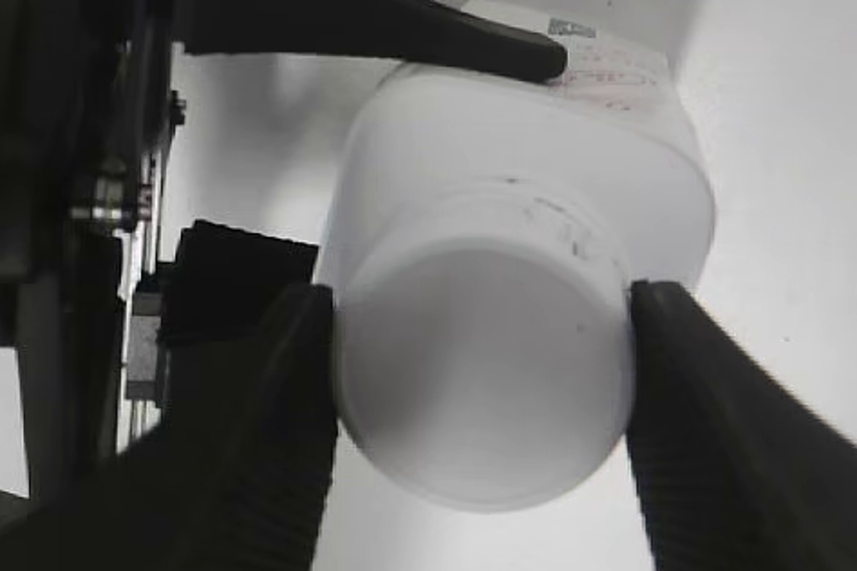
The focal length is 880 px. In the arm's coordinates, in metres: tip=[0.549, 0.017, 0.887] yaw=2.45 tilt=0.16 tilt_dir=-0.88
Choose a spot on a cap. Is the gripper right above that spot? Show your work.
Cap: pixel (481, 371)
Going straight down, the gripper lands at: (485, 350)
Gap right in the picture ≈ 0.001 m
Gap up in the picture ≈ 0.008 m (measured parallel to the ground, though from here the point appears below the landing spot)
Picture right, in the arm's axes = (cos(yaw), sin(yaw)) = (cos(2.45), sin(2.45)) = (-0.770, 0.638)
Picture up, in the arm's axes = (-sin(yaw), cos(yaw)) = (-0.638, -0.770)
Move = gap right * picture right + gap up * picture up = 0.001 * (-0.770, 0.638) + 0.008 * (-0.638, -0.770) = (-0.006, -0.006) m
Goal = tip + move = (0.549, 0.017) + (-0.006, -0.006) = (0.543, 0.011) m
Distance to move = sqrt((-0.006)^2 + (-0.006)^2) = 0.008 m
Lined up (within 0.02 m)? 0.008 < 0.02, so yes
